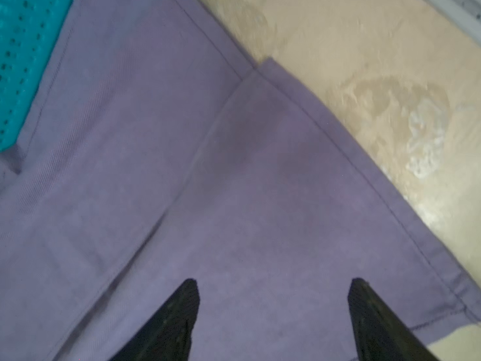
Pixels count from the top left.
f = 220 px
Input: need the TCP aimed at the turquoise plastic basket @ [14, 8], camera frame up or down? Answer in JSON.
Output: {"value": "up"}
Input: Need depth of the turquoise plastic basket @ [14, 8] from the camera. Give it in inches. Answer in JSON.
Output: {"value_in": 6.7}
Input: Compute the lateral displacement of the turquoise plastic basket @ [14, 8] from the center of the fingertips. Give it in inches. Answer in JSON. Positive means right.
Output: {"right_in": -8.0}
